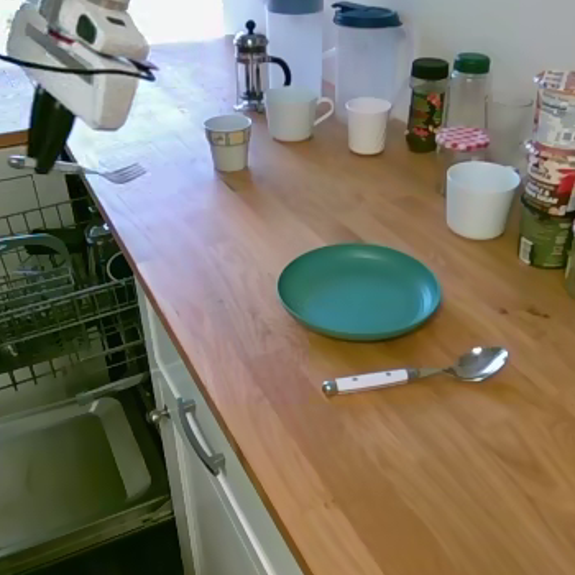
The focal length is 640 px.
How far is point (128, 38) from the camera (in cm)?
66.5
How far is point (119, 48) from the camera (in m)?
0.657
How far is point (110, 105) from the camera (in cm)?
67.6
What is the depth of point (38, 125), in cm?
74.7
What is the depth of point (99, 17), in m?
0.654
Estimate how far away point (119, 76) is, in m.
0.668
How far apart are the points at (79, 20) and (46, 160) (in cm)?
18.2
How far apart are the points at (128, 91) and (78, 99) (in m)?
0.057
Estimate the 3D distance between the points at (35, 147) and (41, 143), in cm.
1.9
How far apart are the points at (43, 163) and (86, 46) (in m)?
0.169
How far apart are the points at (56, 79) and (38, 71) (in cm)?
3.6
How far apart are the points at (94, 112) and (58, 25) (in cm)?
10.3
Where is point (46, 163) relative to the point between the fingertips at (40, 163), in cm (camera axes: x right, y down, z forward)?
1.1, 0.1, -0.7
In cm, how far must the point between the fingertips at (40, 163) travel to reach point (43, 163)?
1.4
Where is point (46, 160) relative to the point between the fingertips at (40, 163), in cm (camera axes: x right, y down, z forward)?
1.2, -0.2, -1.1
